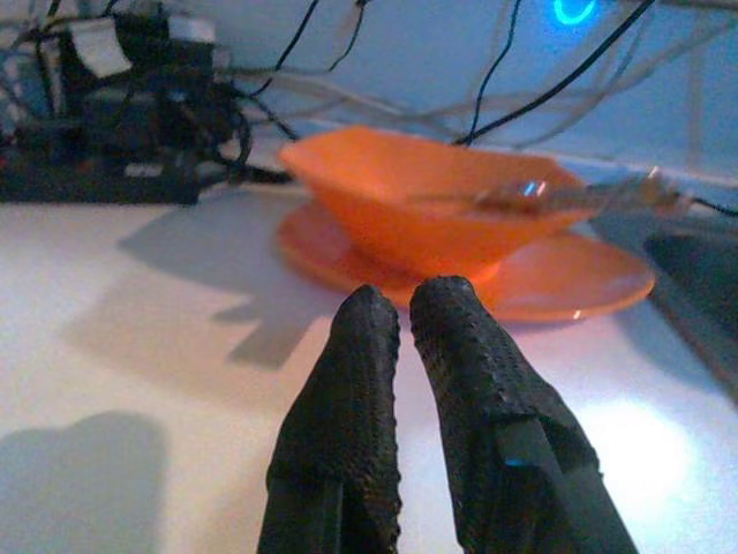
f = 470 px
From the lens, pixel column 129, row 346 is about 8 in away.
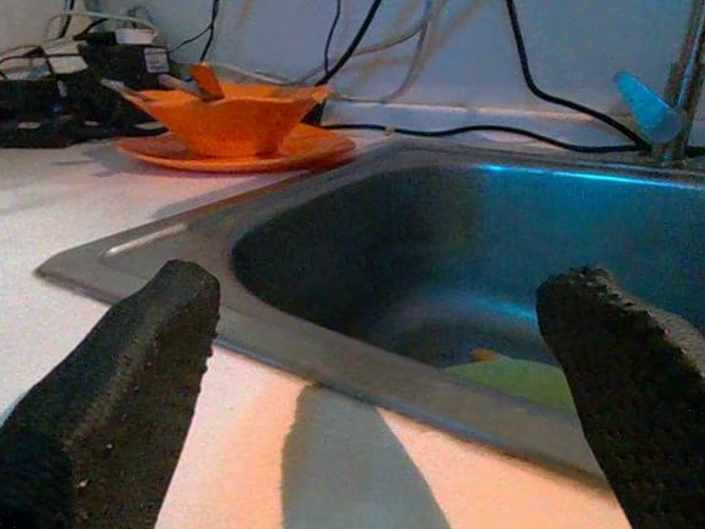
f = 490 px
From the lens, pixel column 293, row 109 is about 17 in away.
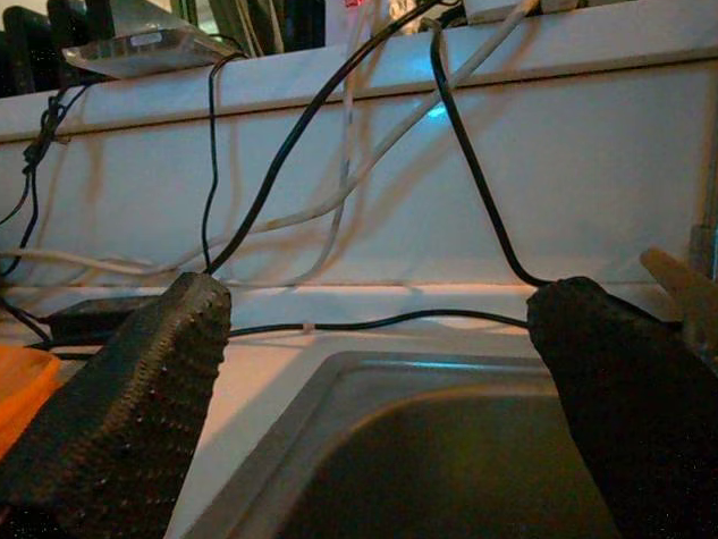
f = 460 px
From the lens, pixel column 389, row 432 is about 11 in away.
